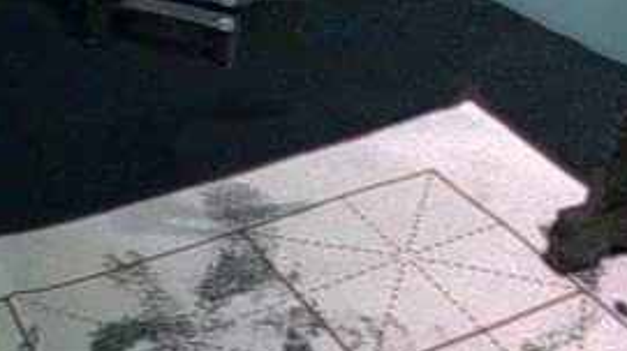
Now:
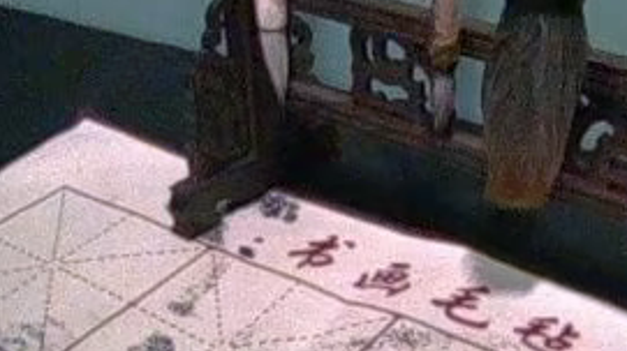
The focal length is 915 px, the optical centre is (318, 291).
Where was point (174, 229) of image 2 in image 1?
[545, 257]
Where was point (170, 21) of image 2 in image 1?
[583, 15]
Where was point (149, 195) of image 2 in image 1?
[523, 207]
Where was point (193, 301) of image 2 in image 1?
[552, 349]
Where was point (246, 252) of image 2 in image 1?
[622, 310]
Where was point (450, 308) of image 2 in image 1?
out of view
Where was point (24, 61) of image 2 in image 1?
[415, 19]
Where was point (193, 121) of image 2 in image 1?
[612, 147]
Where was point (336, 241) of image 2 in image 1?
out of view
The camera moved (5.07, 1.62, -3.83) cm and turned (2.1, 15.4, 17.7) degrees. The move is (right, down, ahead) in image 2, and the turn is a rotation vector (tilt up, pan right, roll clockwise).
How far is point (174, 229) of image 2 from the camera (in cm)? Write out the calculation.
Same point in image 1: (545, 257)
Lens distortion: small
Without the rotation = (545, 257) rotated by (-2.1, -15.4, -17.7) degrees = (283, 262)
Parallax in x = 283 - 174 = 109 px
Pixels from centre = 283 - 318 = -35 px
Depth = (focal length * move right - pixels from centre * move ahead) / parallax = (915 * 5.07 - (-35) * (-3.83)) / 109 = (4639.05 - 134.05) / 109 = 4505 / 109 = 41.3 cm
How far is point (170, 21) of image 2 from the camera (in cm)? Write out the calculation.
Same point in image 1: (583, 15)
Lens distortion: small
Without the rotation = (583, 15) rotated by (-2.1, -15.4, -17.7) degrees = (246, 30)
Parallax in x = 246 - 170 = 76 px
Pixels from centre = 246 - 318 = -72 px
Depth = (focal length * move right - pixels from centre * move ahead) / parallax = (915 * 5.07 - (-72) * (-3.83)) / 76 = (4639.05 - 275.76) / 76 = 4363.29 / 76 = 57.4 cm
